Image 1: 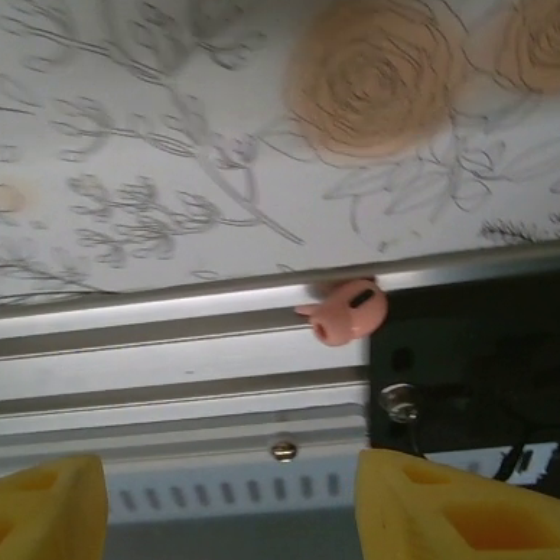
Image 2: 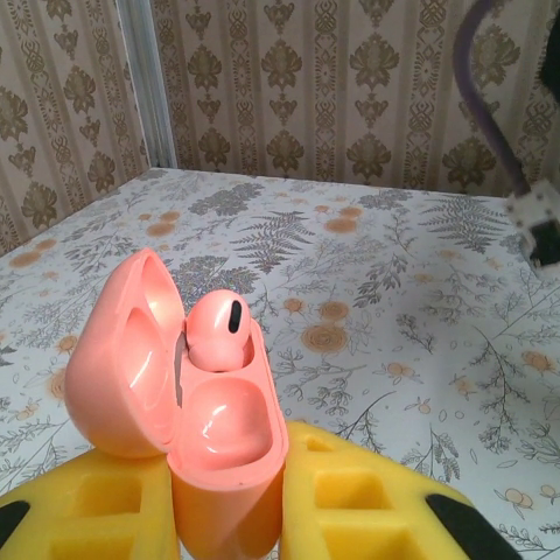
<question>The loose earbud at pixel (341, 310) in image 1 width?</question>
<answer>15 mm</answer>
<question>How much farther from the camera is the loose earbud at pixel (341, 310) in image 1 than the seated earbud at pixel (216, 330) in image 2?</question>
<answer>56 mm</answer>
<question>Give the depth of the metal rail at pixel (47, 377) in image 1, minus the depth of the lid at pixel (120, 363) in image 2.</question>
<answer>123 mm</answer>
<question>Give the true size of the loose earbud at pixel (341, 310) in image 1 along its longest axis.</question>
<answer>22 mm</answer>
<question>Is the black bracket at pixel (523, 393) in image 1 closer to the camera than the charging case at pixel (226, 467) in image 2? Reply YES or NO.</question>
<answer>NO</answer>
